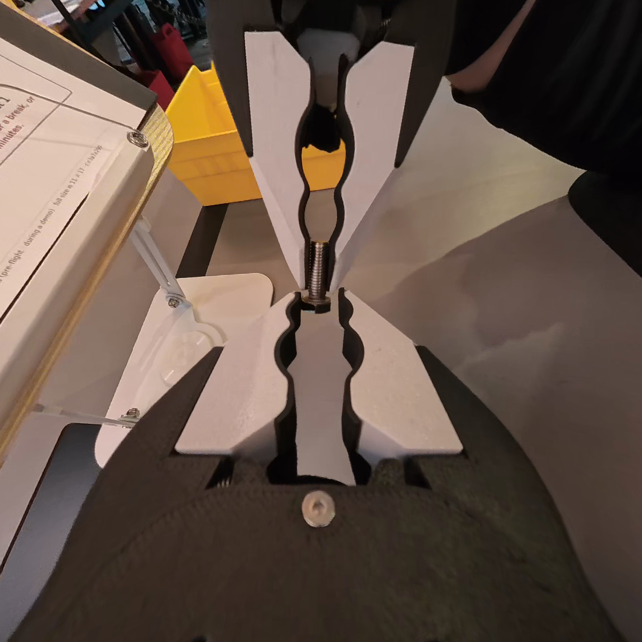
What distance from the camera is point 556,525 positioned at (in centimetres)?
5.0

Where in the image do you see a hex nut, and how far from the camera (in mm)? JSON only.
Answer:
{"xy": [314, 307], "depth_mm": 140}

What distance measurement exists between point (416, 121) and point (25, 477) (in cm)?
46.4

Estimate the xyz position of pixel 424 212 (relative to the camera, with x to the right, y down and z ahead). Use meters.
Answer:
(0.126, -0.133, 0.328)

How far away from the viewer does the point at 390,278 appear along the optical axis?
0.975ft

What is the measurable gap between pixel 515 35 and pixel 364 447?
0.257 metres

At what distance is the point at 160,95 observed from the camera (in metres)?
2.050

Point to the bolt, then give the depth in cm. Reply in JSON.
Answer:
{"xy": [318, 267], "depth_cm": 13.7}

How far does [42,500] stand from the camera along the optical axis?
269mm

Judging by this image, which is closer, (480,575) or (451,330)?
(480,575)

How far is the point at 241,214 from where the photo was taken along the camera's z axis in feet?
1.309

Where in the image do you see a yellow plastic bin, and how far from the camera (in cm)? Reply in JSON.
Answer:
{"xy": [208, 145], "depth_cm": 32.6}

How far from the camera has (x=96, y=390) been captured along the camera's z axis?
0.315m

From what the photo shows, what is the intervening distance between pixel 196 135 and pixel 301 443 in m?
0.470

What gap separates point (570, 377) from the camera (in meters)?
0.219

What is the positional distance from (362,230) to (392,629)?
12.7 centimetres

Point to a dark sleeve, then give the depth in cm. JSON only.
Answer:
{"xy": [555, 87], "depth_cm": 18.1}

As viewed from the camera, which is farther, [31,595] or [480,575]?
[31,595]

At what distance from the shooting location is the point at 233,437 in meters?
0.065

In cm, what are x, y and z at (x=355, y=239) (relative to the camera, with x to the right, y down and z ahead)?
(1.7, -3.9, 13.0)

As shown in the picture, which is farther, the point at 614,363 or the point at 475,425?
the point at 614,363
